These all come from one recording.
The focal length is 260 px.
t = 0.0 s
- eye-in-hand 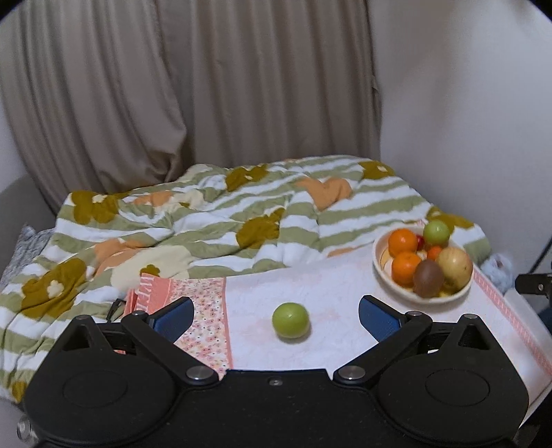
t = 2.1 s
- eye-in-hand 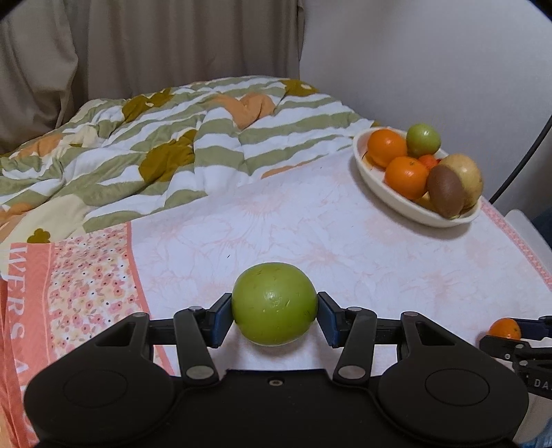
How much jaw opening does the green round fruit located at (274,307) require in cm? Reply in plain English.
Edge to edge, the green round fruit located at (274,307) spans 4.7 centimeters.
